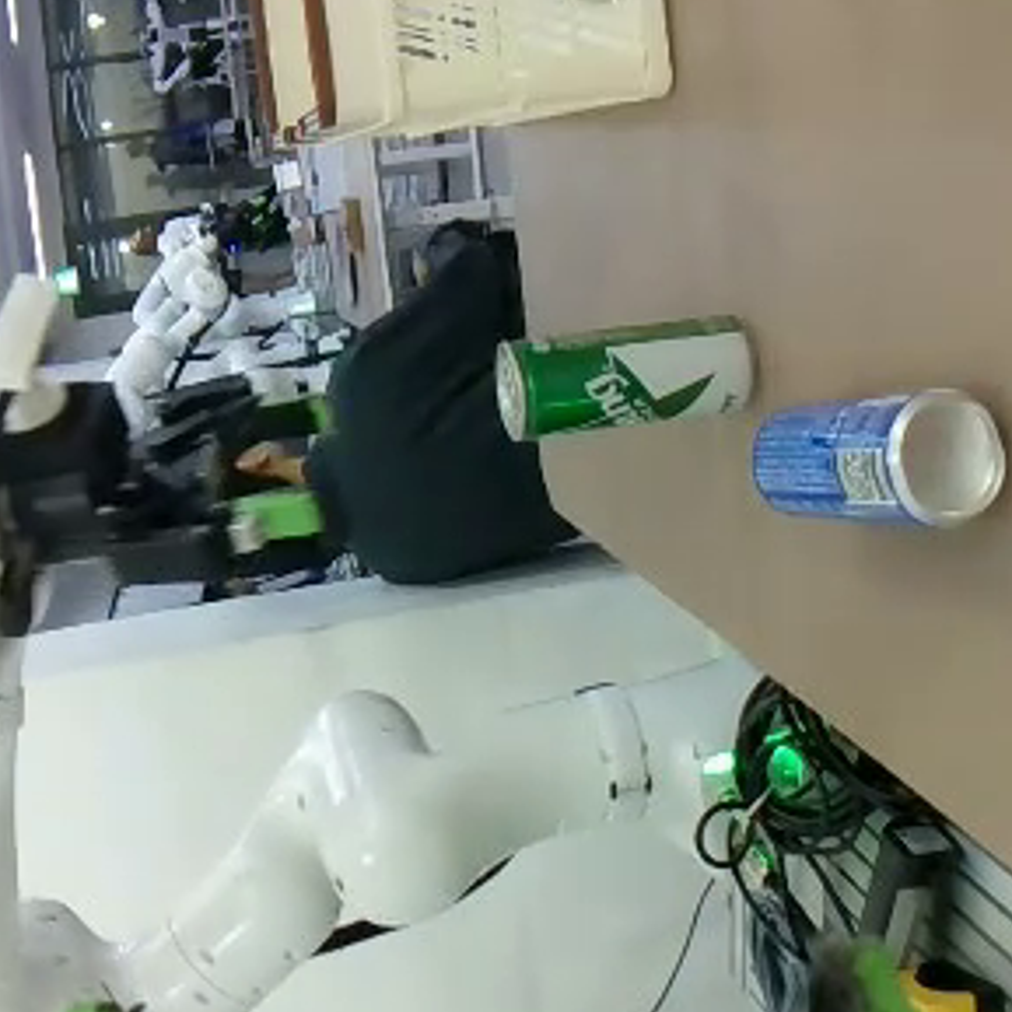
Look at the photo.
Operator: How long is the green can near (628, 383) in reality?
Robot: 14.0 centimetres
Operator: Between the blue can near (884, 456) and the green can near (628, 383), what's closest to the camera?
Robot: the blue can
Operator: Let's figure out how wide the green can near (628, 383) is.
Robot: 5.0 centimetres
